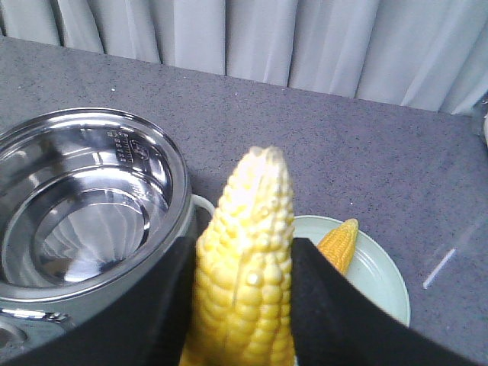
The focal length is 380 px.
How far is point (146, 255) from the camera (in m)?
0.350
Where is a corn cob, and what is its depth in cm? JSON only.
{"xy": [239, 327], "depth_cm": 10.0}
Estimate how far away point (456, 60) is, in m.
0.639
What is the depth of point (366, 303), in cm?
8.1
